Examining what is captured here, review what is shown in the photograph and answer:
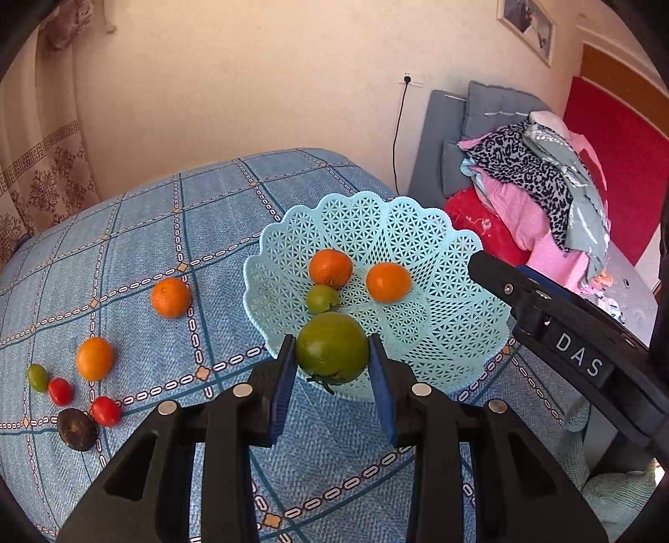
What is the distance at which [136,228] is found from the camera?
29.0 cm

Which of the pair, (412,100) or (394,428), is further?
(412,100)

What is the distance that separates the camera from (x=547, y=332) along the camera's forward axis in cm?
6.5

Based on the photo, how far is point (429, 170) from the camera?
1354 mm

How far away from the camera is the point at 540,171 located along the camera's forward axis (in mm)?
840

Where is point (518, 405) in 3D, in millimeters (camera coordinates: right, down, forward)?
(169, 118, 166)

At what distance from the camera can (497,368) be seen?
0.19 meters

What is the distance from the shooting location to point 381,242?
273 mm

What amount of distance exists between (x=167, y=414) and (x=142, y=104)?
1.11 m

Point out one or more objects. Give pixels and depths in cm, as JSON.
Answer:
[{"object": "blue checked bed", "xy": [126, 234], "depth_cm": 27.8}, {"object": "big green tomato", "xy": [333, 350], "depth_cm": 10.7}, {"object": "light blue basket", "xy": [418, 234], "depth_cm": 26.2}]

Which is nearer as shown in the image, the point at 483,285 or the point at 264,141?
the point at 483,285

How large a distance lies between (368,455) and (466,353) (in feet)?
0.34

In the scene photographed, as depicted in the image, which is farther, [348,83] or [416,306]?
[348,83]

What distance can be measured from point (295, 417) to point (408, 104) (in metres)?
1.47

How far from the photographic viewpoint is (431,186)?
1393mm

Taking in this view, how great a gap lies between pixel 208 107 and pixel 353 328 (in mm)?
1069

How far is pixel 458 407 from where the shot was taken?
68 mm

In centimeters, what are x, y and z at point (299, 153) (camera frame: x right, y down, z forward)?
(-6.6, -24.9, 47.8)
